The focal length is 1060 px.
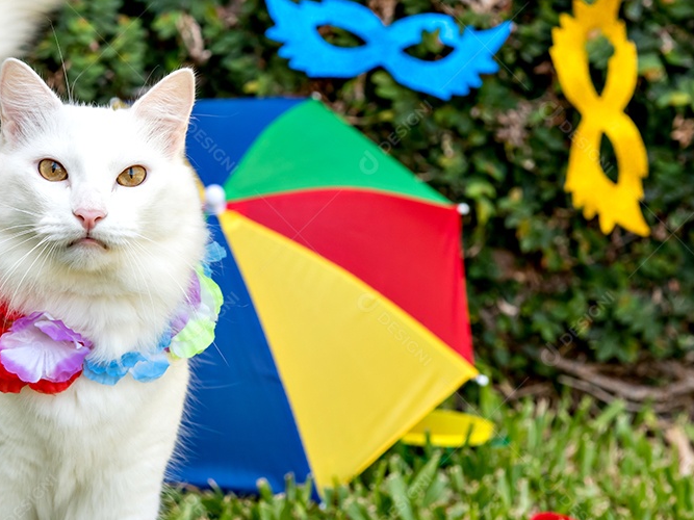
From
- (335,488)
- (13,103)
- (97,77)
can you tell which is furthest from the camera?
(97,77)

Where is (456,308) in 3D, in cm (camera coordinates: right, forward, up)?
(36, 350, -16)

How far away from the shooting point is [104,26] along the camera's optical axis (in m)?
3.86

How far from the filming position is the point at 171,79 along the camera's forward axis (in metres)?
2.04

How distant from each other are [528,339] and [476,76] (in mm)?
1105

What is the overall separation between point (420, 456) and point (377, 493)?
41 centimetres

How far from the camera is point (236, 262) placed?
315 centimetres

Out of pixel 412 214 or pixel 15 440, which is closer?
pixel 15 440

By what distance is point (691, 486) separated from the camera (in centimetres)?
346

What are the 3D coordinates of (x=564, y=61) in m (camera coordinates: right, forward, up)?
(0.79, 3.88, 0.72)

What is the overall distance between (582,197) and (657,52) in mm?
622

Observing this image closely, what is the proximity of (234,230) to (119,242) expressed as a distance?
121cm

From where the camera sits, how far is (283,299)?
321cm

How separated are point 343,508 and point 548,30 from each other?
1933 millimetres

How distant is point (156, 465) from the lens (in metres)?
2.26

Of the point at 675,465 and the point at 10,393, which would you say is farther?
the point at 675,465

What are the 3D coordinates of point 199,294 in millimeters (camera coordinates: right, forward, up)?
(-314, 2236, -74)

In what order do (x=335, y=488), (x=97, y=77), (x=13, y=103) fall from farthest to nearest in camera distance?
(x=97, y=77)
(x=335, y=488)
(x=13, y=103)

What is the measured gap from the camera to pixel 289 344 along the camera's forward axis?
321cm

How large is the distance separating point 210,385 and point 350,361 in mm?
435

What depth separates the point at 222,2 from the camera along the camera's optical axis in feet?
13.0

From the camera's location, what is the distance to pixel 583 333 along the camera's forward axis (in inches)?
166

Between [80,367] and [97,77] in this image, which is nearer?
[80,367]
